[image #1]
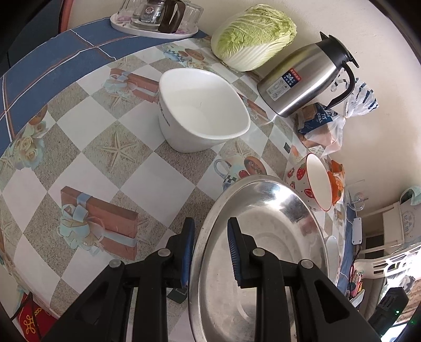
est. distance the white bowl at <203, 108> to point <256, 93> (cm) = 21.0
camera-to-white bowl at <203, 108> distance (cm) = 23.5
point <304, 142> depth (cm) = 38.1
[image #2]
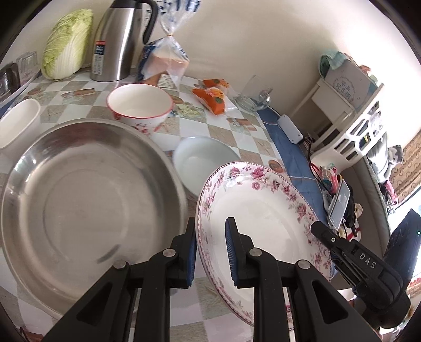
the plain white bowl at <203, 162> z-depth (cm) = 25.8
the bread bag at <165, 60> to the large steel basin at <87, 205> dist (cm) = 34.7
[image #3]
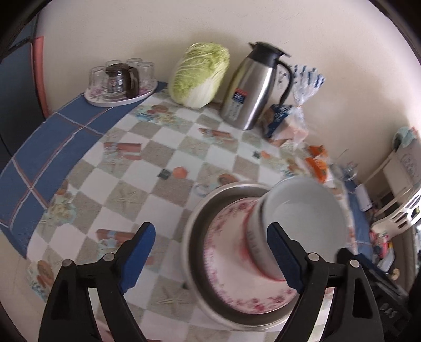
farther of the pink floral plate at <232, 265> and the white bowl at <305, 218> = pink floral plate
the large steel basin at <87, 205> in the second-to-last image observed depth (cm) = 14.4
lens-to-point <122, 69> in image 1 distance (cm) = 19.2
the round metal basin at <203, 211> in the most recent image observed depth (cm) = 21.7
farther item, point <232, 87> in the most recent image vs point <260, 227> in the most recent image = point <232, 87> in the most recent image
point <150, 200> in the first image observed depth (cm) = 16.6
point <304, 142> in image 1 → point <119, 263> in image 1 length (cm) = 46.5
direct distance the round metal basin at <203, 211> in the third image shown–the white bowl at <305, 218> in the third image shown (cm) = 13.4
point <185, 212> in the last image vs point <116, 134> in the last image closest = point <185, 212> in the last image
